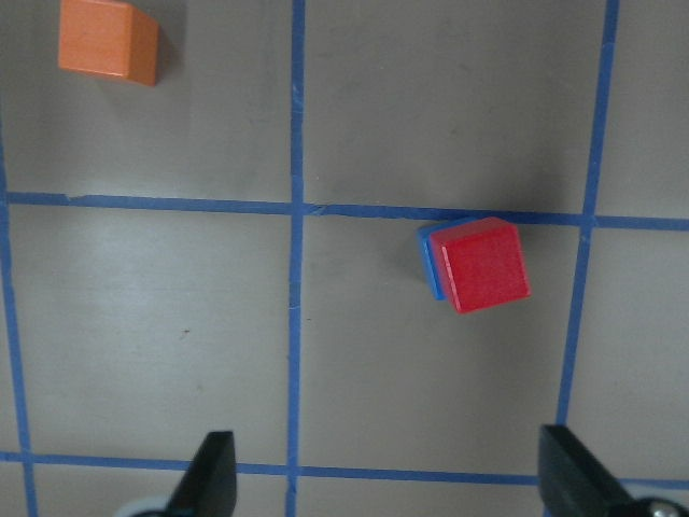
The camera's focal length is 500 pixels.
What distance separates the spot at (437, 402) from the camera?
The spot at (437, 402) appears at a camera distance of 44.3 cm.
I'm trying to tell which is farther from the camera, the spot at (440, 229) or the spot at (327, 298).
For the spot at (440, 229) versus the spot at (327, 298), the deeper object is the spot at (327, 298).
Could you tell me how far apart the spot at (327, 298) and the spot at (437, 402) really are?
The distance of the spot at (327, 298) from the spot at (437, 402) is about 13.6 cm.
What's the camera depth reading for the spot at (144, 307)?
The camera sees the spot at (144, 307) at a depth of 43.0 cm.
